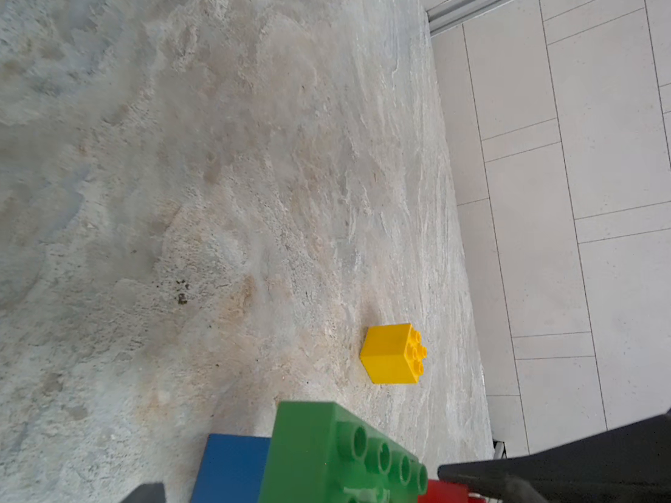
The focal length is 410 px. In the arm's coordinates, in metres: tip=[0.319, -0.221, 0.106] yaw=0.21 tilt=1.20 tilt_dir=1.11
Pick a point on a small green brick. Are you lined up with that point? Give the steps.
Small green brick: at (338, 502)
Going straight down, the gripper lands at: (330, 495)
Gap right in the image ≈ 0.000 m
Gap up in the image ≈ -0.001 m
Image right, in the arm's axes = (cos(yaw), sin(yaw)) = (cos(0.21), sin(0.21)) = (0.978, 0.208)
Image up, in the arm's axes = (-sin(yaw), cos(yaw)) = (-0.208, 0.978)
Move = gap right * image right + gap up * image up = 0.000 * (0.978, 0.208) + (-0.001) * (-0.208, 0.978) = (0.000, -0.001) m
New position = tip + move = (0.319, -0.221) + (0.000, -0.001) = (0.319, -0.222) m
Length of the move = sqrt(0.000^2 + (-0.001)^2) = 0.001 m
Lined up (within 0.02 m)? 0.001 < 0.02, so yes
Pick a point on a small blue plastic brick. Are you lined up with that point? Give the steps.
Small blue plastic brick: at (225, 495)
Going straight down, the gripper lands at: (330, 495)
Gap right in the image ≈ 0.039 m (measured in the arm's xy plane; from this camera angle, the point appears left of the landing spot)
Gap up in the image ≈ -0.009 m
Image right, in the arm's axes = (cos(yaw), sin(yaw)) = (cos(0.21), sin(0.21)) = (0.978, 0.208)
Image up, in the arm's axes = (-sin(yaw), cos(yaw)) = (-0.208, 0.978)
Move = gap right * image right + gap up * image up = 0.039 * (0.978, 0.208) + (-0.009) * (-0.208, 0.978) = (0.040, -0.001) m
New position = tip + move = (0.319, -0.221) + (0.040, -0.001) = (0.359, -0.222) m
Length of the move = sqrt(0.040^2 + (-0.001)^2) = 0.040 m
Lined up (within 0.02 m)? 0.040 >= 0.02, so no
